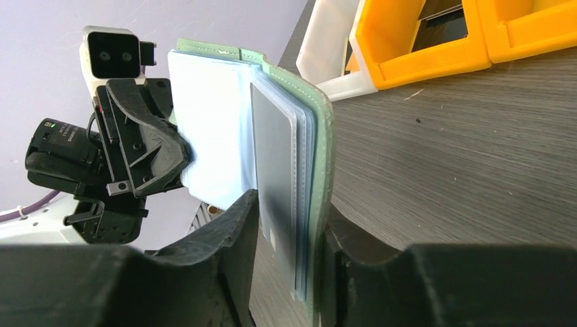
Q1. Does moving the orange bin at pixel (529, 26) to where the green outer cover at pixel (303, 90) is mean moving it farther from the camera or closer to the camera?
A1. closer

Q2. Looking at this photo, which direction (right or left) should the gripper shift to avoid the orange bin at pixel (529, 26)?
A2. left

Q3. Taking the green outer cover at pixel (303, 90) as the reference point, is the orange bin at pixel (529, 26) to the right or to the left in the picture?
A3. right

Q4. The orange bin at pixel (529, 26) won't move. To reach it, does the green outer cover at pixel (303, 90) go up or down in the image?
A4. up

